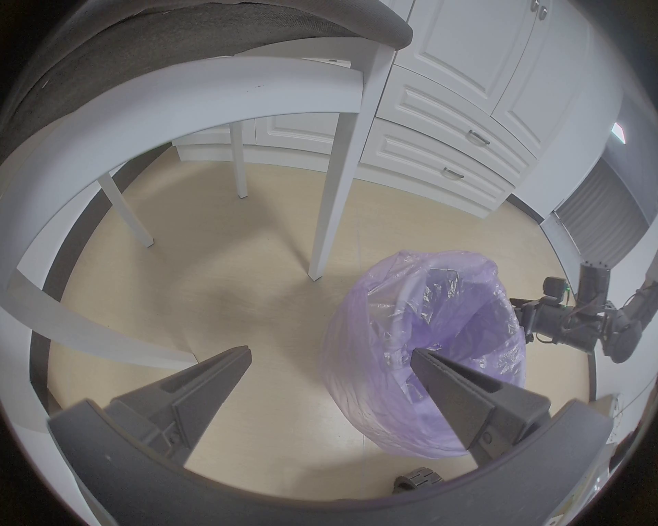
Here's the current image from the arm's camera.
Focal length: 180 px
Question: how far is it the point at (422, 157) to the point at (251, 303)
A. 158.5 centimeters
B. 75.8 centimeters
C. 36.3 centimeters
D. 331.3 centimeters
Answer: B

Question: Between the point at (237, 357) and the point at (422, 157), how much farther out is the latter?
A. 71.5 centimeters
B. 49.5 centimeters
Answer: B

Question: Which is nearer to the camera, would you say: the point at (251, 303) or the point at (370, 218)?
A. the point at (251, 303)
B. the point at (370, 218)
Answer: A

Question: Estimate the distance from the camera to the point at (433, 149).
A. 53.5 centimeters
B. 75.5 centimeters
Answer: A

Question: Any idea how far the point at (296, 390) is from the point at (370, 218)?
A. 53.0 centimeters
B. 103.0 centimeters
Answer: A

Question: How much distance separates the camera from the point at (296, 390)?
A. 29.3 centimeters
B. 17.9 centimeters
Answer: A

